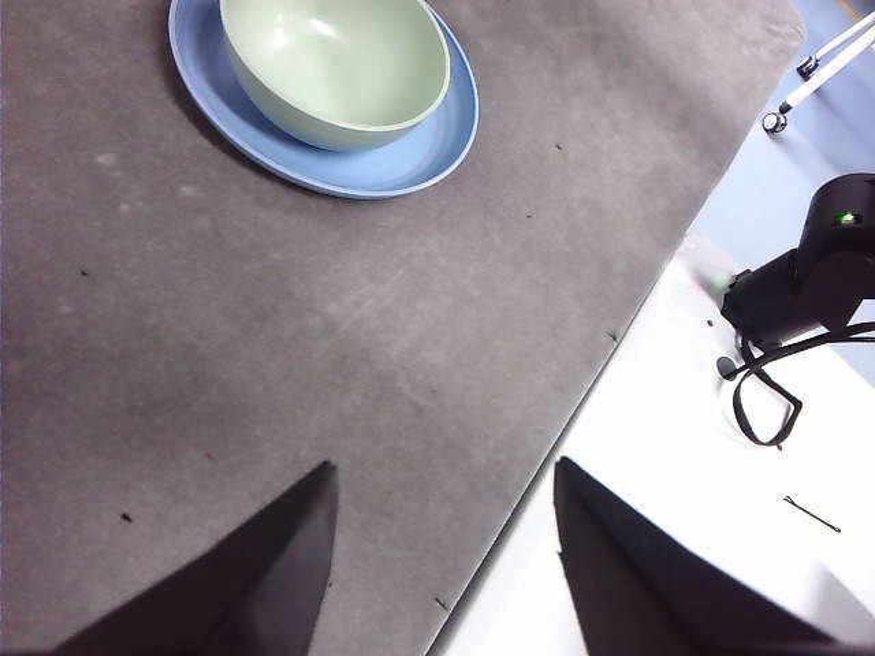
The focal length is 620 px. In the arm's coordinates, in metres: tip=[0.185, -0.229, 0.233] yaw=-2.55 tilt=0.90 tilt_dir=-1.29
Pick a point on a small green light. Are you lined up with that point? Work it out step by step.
Small green light: at (846, 219)
Spot straight below the gripper: (288, 585)
Offset right in the picture ≈ 0.305 m
Offset up in the picture ≈ 0.214 m
Picture right, in the arm's axes = (cos(yaw), sin(yaw)) = (cos(-2.55), sin(-2.55)) = (-0.830, -0.558)
Picture up, in the arm's axes = (-sin(yaw), cos(yaw)) = (0.558, -0.830)
Move = offset right * picture right + offset up * picture up = 0.305 * (-0.830, -0.558) + 0.214 * (0.558, -0.830) = (-0.134, -0.348) m
New position = tip + move = (0.185, -0.229) + (-0.134, -0.348) = (0.051, -0.577) m
Distance to move = sqrt((-0.134)^2 + (-0.348)^2) = 0.373 m
Lined up (within 0.02 m)? 0.373 >= 0.02, so no
